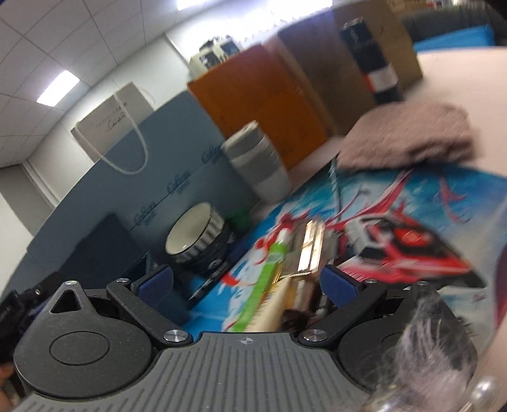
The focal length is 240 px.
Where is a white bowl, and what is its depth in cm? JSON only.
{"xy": [201, 223], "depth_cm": 37.1}
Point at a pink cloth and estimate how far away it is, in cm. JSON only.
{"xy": [396, 135], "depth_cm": 28.0}
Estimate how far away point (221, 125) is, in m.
0.46
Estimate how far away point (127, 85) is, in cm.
36.8
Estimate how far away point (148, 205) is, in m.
0.41
